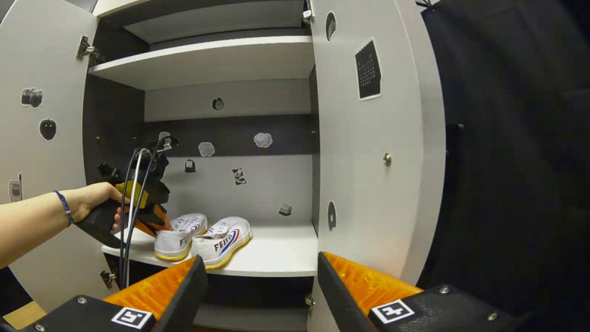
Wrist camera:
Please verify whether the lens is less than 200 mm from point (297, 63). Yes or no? no
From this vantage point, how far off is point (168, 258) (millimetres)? Looks like 375 mm.
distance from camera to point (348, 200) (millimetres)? 217 mm or so.
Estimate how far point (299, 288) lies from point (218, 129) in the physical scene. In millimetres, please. 553 mm or so.
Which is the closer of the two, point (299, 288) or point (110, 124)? I'd say point (110, 124).
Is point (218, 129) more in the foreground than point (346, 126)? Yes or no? no
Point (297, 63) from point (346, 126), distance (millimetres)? It's about 335 mm.
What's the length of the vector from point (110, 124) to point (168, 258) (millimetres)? Best guess: 397 mm.
